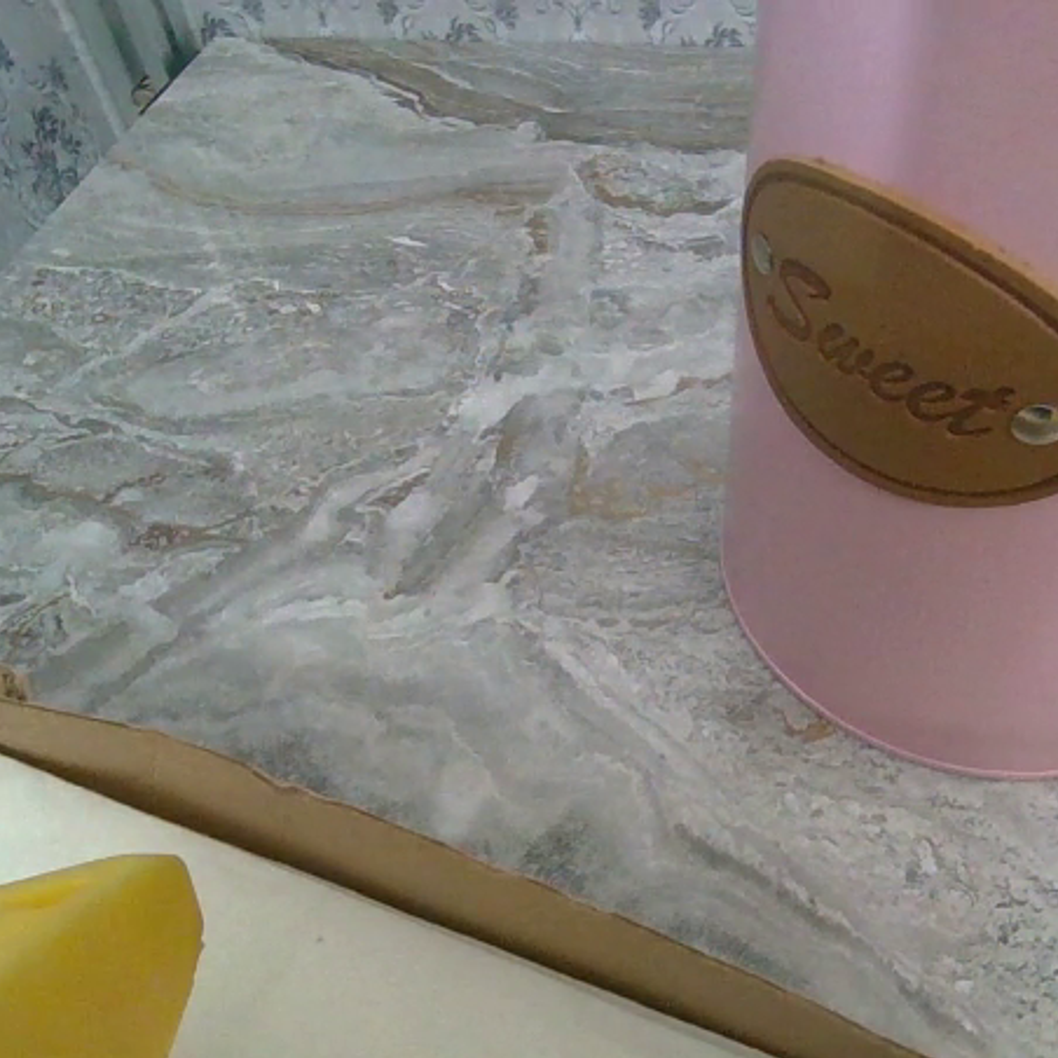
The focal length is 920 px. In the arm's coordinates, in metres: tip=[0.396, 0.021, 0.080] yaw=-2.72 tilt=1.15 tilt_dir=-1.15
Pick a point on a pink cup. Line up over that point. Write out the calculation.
Pink cup: at (1002, 375)
Where the gripper would land: (654, 965)
Gap right in the picture ≈ 0.040 m
Gap up in the picture ≈ 0.049 m
Picture right, in the arm's axes = (cos(yaw), sin(yaw)) = (cos(-2.72), sin(-2.72)) = (-0.912, -0.409)
Picture up, in the arm's axes = (-sin(yaw), cos(yaw)) = (0.409, -0.912)
Move = gap right · picture right + gap up · picture up = 0.040 · (-0.912, -0.409) + 0.049 · (0.409, -0.912) = (-0.016, -0.061) m
Goal = tip + move = (0.396, 0.021) + (-0.016, -0.061) = (0.380, -0.040) m
Length of the move = √((-0.016)² + (-0.061)²) = 0.063 m
Lined up before moving (within 0.02 m)? 0.063 ≥ 0.02, so no
